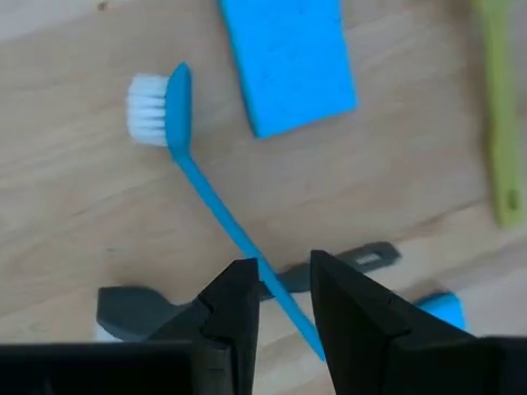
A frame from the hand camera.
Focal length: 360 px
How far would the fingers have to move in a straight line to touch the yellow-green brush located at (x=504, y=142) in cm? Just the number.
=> 21.8
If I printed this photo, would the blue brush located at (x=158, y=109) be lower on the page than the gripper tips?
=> no
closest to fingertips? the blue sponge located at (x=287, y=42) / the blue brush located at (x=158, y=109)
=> blue brush
